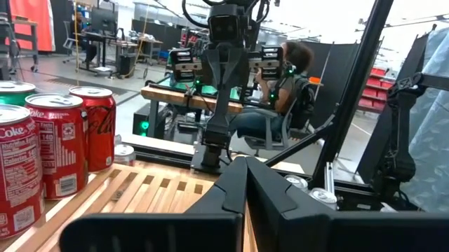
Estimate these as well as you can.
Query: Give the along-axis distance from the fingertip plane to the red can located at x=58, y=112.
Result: About 14.3 cm.
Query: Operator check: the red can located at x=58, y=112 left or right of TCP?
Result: Left.
